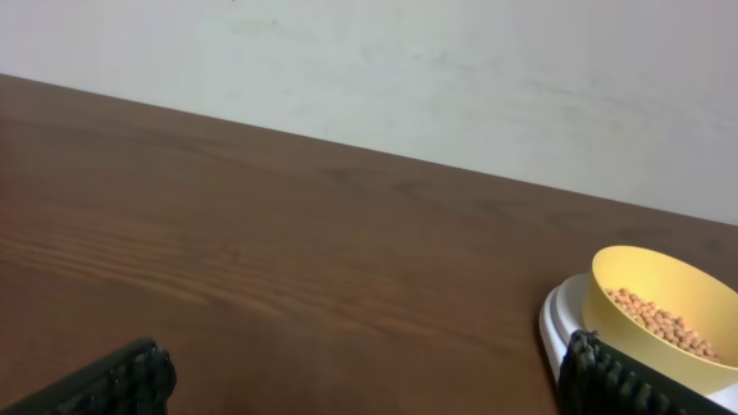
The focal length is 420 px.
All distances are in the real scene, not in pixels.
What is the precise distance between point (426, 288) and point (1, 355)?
0.981 feet

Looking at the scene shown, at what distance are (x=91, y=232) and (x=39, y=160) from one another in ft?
0.47

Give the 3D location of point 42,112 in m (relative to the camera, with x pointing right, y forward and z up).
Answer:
(-0.404, 0.513, 0.118)

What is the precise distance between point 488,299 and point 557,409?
11.0 centimetres

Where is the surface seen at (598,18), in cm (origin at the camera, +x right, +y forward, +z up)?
(28.8, 52.2, 23.7)

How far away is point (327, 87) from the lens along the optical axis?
1.893 ft

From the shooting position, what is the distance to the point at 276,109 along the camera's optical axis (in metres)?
0.59

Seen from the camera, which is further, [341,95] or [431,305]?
[341,95]

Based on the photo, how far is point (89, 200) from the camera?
0.38m

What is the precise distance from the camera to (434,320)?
0.34 metres

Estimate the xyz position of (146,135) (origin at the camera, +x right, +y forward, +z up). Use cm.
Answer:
(-27.6, 51.5, 9.0)

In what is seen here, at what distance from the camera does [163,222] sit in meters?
0.38

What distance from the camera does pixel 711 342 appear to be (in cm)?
30.7

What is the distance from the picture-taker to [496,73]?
1.832 feet

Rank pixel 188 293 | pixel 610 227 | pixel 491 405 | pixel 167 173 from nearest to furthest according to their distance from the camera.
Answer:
pixel 491 405 < pixel 188 293 < pixel 167 173 < pixel 610 227

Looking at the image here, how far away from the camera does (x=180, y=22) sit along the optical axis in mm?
544

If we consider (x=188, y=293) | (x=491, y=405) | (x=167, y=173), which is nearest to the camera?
(x=491, y=405)

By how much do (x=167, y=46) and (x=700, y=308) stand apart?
2.136 feet

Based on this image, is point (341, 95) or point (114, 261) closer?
point (114, 261)

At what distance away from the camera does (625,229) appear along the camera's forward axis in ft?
1.84

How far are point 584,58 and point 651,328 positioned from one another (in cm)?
37.8

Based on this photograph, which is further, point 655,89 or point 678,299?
point 655,89

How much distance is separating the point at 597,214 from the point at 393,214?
0.32 metres
